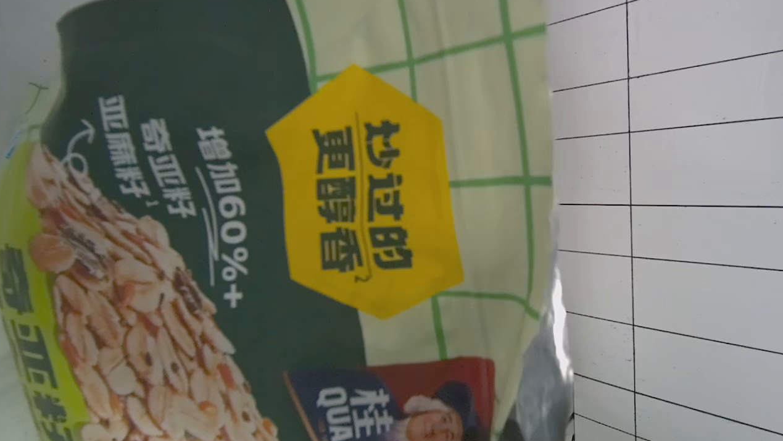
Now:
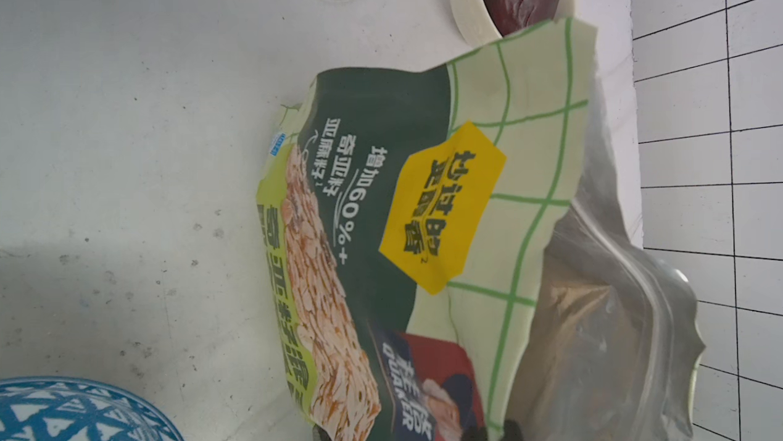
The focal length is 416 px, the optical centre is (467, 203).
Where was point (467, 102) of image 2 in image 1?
moved
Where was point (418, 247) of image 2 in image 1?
moved
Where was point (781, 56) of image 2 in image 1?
out of view
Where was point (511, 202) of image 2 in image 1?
moved
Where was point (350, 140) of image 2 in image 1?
moved
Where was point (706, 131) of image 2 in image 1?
[606, 78]
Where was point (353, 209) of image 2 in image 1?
moved
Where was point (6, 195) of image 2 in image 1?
out of view
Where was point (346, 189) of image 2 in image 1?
moved
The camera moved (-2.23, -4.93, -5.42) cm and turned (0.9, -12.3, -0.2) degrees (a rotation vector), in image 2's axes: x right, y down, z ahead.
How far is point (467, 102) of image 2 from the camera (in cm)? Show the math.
In image 1: it moved, so can't triangulate
Estimated depth ~ 10.4 cm
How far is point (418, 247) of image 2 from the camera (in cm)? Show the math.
In image 1: it moved, so can't triangulate
Estimated depth ~ 10.4 cm
